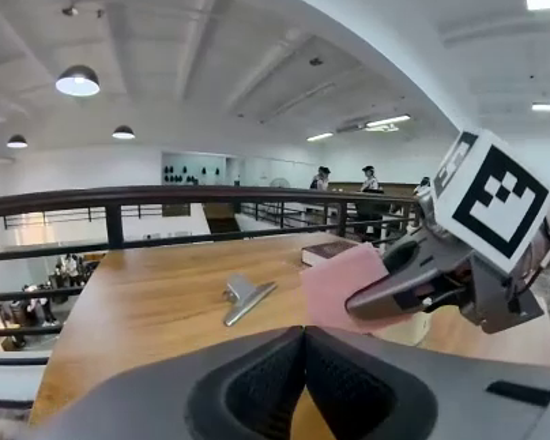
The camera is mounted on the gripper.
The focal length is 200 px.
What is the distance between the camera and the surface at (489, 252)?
Roughly 0.080 m.

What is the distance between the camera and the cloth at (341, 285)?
Roughly 0.187 m.

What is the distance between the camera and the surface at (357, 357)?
Roughly 0.066 m.

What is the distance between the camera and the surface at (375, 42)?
Roughly 1.186 m.

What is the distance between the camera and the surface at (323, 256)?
Roughly 0.552 m.

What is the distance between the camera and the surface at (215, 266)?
Roughly 0.576 m.

